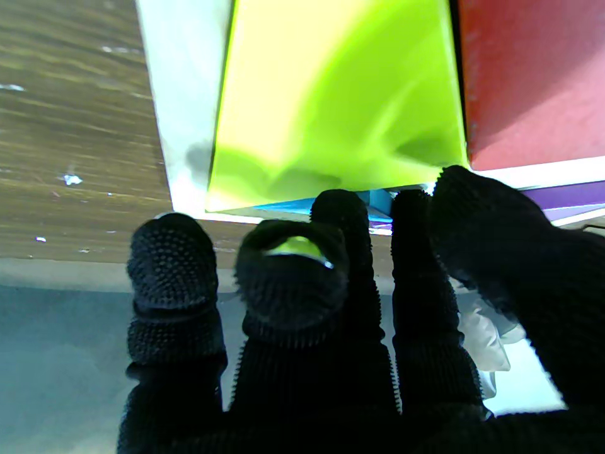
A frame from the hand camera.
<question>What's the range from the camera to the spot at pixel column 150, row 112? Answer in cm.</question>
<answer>8.7 centimetres</answer>
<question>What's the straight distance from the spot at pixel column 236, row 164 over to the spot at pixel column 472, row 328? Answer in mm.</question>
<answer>625 millimetres</answer>
